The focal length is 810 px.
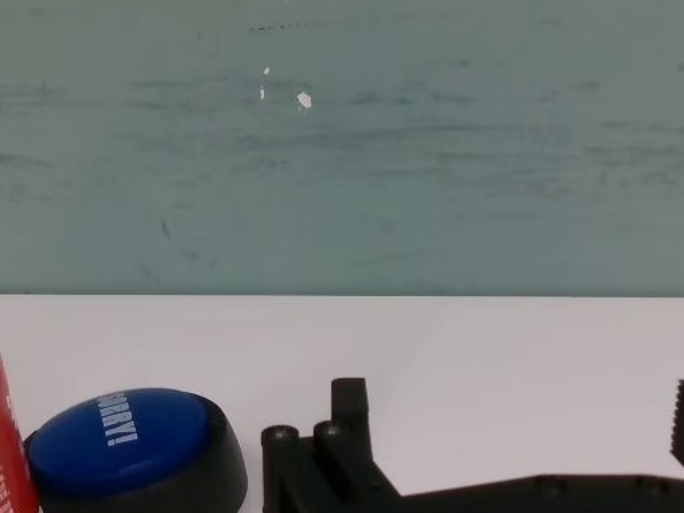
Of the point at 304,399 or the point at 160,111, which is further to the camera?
the point at 160,111

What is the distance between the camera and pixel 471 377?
39.6cm

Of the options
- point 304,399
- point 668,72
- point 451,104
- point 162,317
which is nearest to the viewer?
point 304,399

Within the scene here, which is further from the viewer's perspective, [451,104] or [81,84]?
[81,84]

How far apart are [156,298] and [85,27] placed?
0.577 feet

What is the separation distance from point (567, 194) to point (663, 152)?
53 mm

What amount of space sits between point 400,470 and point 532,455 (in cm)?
5.3

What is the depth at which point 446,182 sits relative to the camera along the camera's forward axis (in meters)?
0.480

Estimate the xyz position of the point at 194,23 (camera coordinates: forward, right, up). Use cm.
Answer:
(48.6, -8.7, 13.8)

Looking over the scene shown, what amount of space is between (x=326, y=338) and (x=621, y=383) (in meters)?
0.157

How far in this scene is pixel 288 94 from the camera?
1.594 ft

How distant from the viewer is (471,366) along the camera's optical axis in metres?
0.407

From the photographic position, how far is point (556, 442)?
335 mm

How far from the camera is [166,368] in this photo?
437mm

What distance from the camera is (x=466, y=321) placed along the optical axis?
0.462m

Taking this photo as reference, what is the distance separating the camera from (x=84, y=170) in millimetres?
537

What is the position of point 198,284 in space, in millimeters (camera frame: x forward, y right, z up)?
(545, -96, -19)

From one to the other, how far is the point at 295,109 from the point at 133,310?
0.168m

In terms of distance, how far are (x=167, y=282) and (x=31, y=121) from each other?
136 millimetres

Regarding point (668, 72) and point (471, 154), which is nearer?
point (668, 72)

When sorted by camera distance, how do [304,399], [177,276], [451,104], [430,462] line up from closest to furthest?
[430,462] < [304,399] < [451,104] < [177,276]

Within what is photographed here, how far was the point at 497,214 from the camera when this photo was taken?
0.480m

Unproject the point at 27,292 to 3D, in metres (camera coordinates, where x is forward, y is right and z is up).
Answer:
(0.581, -0.225, -0.026)
